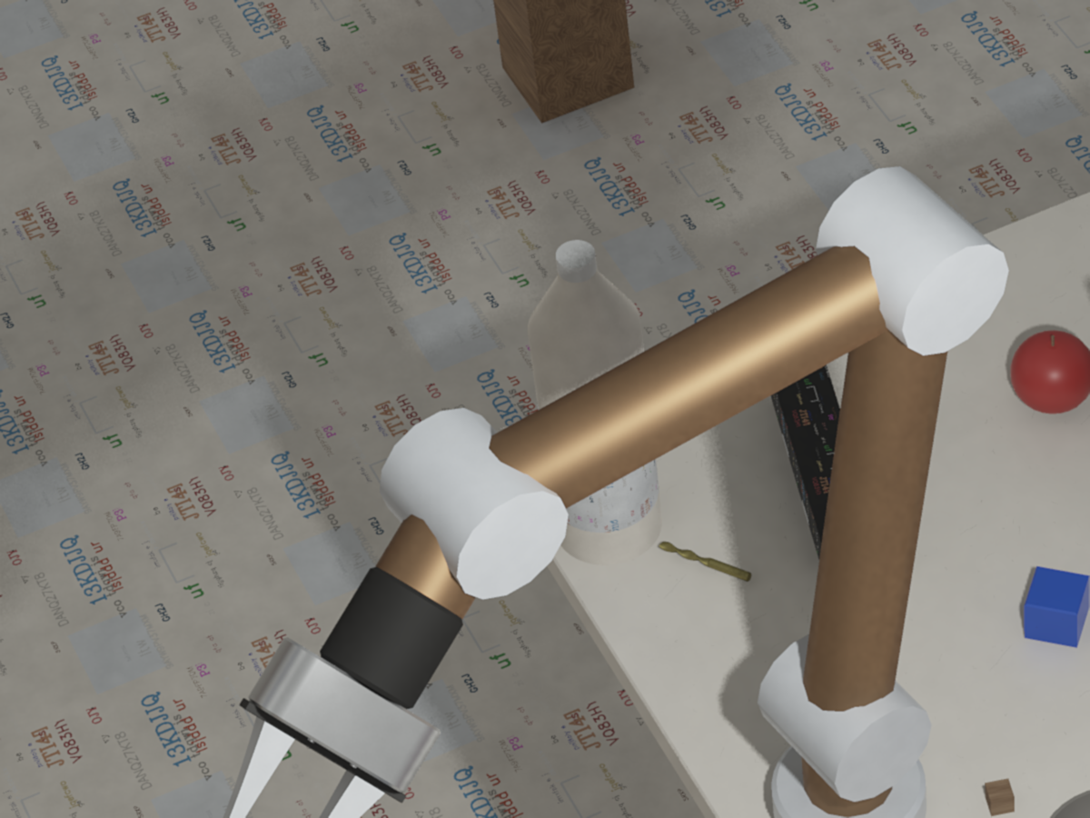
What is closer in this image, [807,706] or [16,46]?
[807,706]

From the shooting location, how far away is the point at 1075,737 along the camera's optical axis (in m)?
3.147

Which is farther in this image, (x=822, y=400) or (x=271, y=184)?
(x=271, y=184)

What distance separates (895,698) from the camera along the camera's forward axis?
2.992 metres

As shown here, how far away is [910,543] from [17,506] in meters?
1.719

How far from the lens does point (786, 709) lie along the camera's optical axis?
3.018 m

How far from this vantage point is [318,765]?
4.121m

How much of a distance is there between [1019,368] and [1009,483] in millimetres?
96

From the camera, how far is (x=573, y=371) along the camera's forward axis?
314.4 centimetres

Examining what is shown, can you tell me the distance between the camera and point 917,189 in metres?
2.742

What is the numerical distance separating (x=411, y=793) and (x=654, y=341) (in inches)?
25.75

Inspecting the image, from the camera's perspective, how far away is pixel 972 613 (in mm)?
3240

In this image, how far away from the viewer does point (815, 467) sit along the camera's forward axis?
3.307 meters

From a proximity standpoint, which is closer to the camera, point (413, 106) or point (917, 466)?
point (917, 466)

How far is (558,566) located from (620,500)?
0.095 meters

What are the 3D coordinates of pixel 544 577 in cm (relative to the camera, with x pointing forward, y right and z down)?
(426.3, 0.0, 17.5)

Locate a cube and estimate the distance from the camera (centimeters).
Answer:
[1056, 606], 318.2 centimeters

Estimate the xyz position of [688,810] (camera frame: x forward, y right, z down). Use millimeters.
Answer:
(4040, 141, 395)
